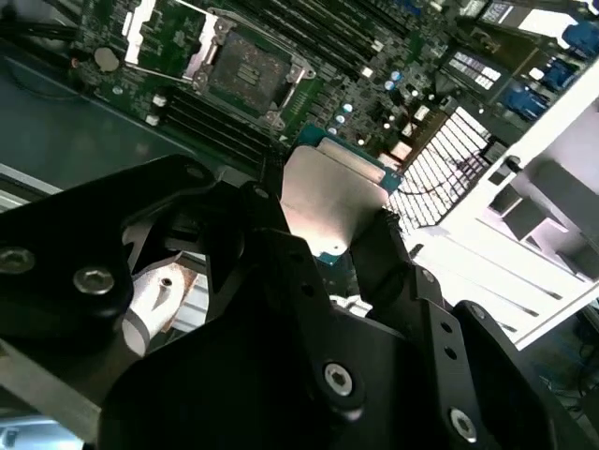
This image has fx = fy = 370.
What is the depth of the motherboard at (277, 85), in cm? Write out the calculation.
True span ~ 31.7 cm
Edges: (87, 85), (434, 85)
Span in pixels = 434 - 87 = 347 px
Distance from the camera = focal length * true span / span in pixels = 370 * 31.7 / 347 = 33.8 cm
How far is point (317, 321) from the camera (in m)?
0.07
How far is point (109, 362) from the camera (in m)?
0.06
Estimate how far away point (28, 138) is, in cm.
25.9
